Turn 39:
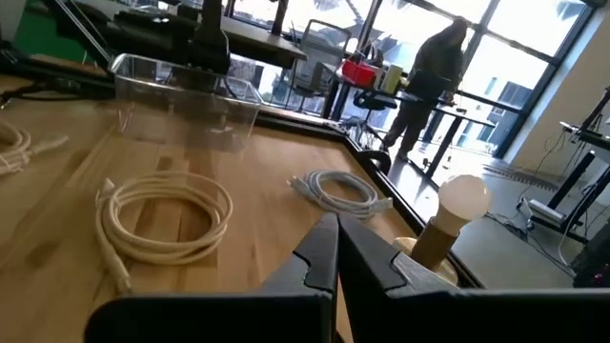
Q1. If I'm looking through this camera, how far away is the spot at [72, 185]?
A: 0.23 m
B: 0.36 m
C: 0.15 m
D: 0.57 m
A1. B

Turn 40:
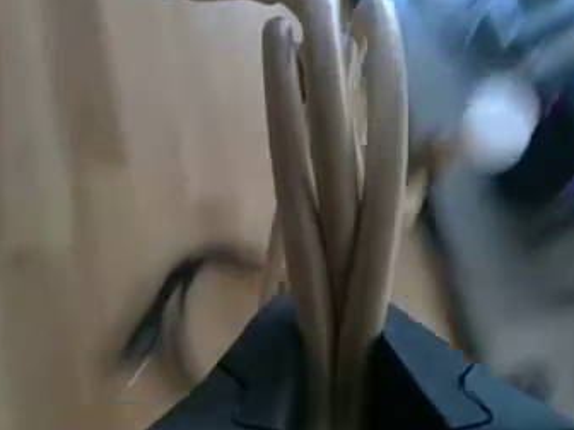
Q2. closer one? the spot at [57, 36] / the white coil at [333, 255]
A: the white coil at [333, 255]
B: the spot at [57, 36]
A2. A

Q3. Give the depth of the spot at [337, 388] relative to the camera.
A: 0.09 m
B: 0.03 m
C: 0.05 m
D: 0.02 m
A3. A

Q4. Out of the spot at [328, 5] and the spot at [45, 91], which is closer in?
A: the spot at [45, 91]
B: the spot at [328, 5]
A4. B

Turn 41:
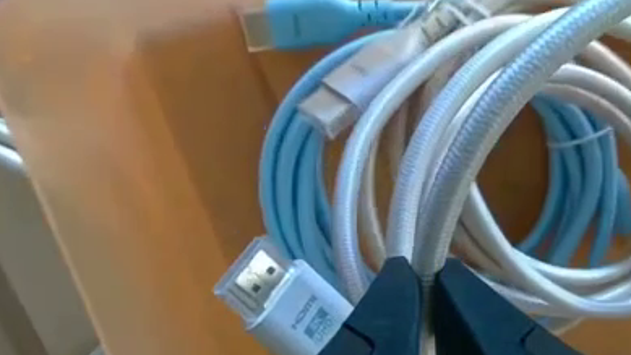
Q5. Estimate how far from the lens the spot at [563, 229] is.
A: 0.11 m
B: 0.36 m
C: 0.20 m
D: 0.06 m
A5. C

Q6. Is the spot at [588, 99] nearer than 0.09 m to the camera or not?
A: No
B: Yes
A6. A

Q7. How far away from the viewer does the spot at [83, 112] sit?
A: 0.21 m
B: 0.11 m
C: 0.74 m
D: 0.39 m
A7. A

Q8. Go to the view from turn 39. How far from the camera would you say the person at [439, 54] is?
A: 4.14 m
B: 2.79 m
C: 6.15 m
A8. B

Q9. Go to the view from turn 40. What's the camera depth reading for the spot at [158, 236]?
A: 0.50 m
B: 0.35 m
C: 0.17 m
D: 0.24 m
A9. B

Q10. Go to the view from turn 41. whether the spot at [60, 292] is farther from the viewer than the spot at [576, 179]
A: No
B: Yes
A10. B

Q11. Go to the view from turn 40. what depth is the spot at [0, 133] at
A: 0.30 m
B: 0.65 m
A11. A

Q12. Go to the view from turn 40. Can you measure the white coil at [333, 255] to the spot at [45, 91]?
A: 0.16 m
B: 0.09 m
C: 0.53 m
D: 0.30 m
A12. D

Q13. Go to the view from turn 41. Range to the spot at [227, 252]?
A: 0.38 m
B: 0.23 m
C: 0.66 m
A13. B

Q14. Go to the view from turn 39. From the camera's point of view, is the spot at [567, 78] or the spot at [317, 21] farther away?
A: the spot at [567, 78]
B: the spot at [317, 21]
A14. A

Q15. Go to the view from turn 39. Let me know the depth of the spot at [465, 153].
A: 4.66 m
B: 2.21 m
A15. A

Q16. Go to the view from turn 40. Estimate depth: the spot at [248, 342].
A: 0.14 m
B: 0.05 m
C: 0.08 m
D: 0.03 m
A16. C

